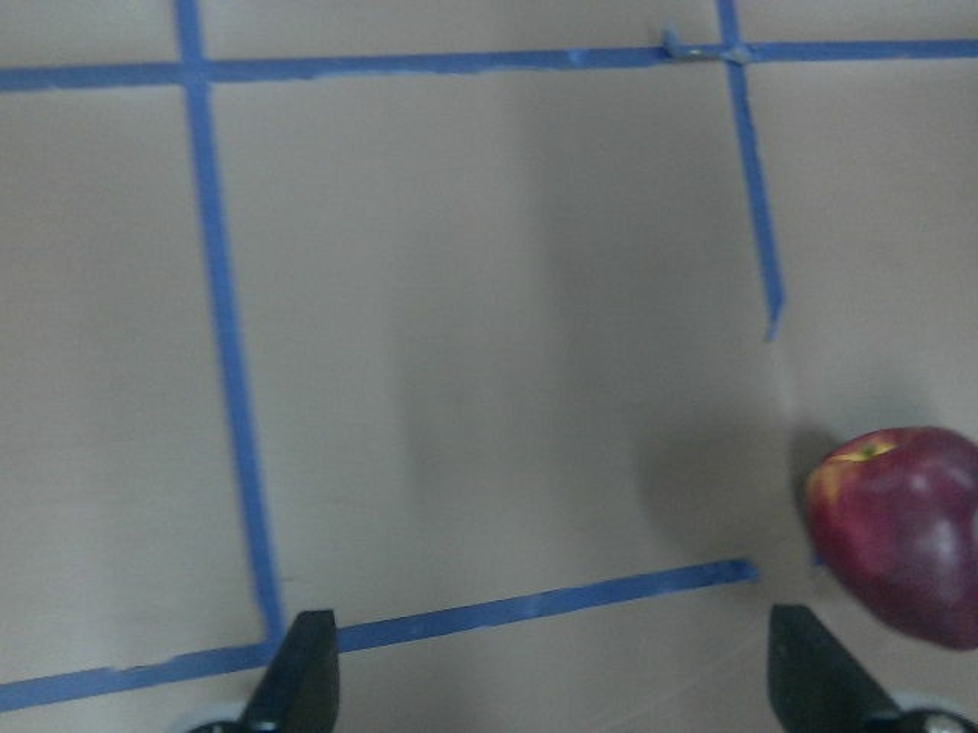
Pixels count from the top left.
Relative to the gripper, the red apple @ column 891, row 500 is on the right.
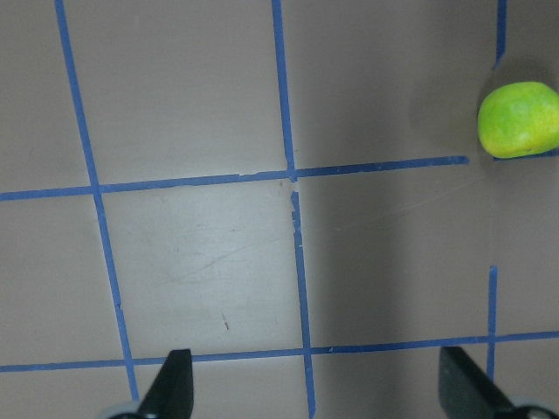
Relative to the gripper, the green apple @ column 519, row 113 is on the right.
